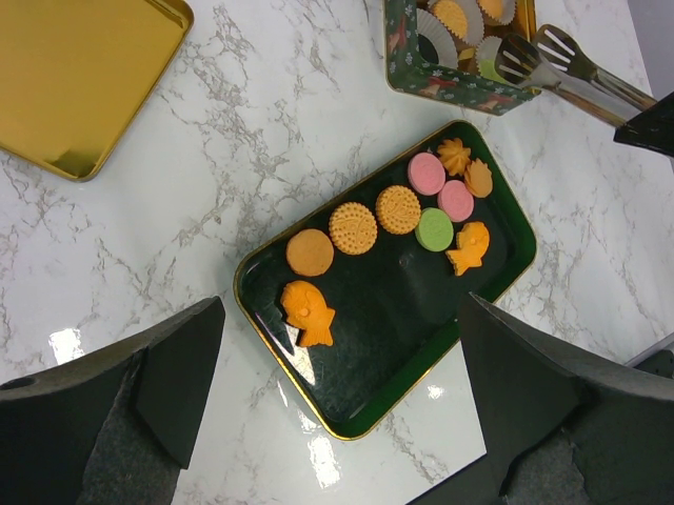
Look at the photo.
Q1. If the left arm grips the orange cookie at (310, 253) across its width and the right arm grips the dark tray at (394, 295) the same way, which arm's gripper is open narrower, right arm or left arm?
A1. Left arm

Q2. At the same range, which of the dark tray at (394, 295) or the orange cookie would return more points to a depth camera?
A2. The dark tray

